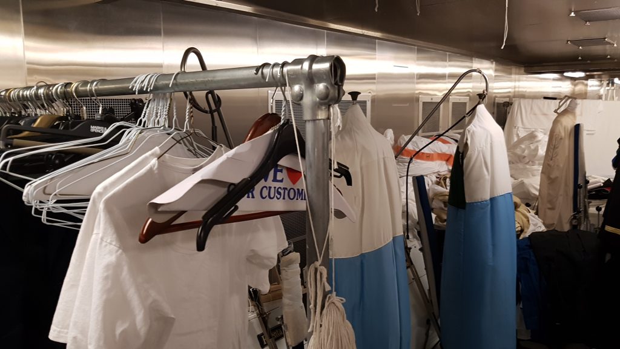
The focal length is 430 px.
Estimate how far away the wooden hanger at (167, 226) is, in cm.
85.4
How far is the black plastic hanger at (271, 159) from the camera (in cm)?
76.4
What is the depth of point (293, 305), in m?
1.73
